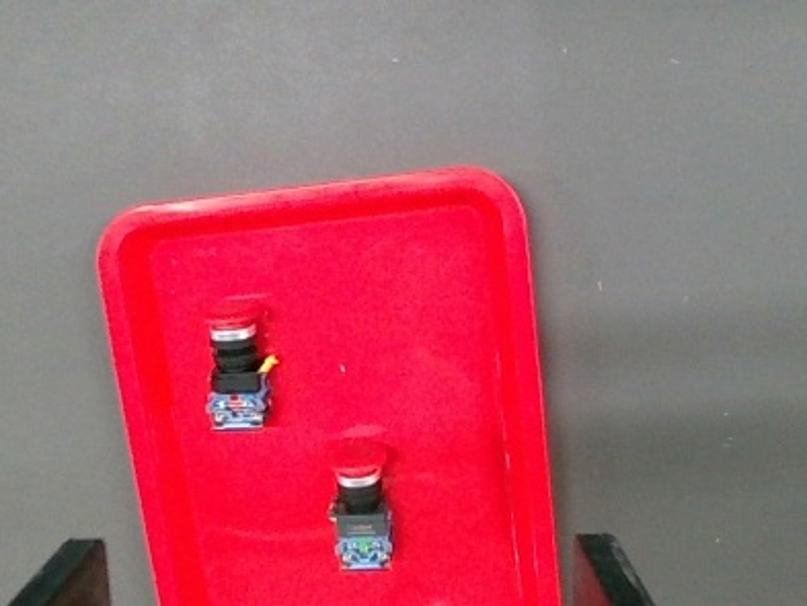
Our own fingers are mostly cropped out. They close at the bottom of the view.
Which way and how far, horizontally and vertically, to line the fingers up with the red tray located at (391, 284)?
0.8 cm right, 3.4 cm up
Tell me the along-axis distance from the gripper's tips to the red tray.
34.8 cm
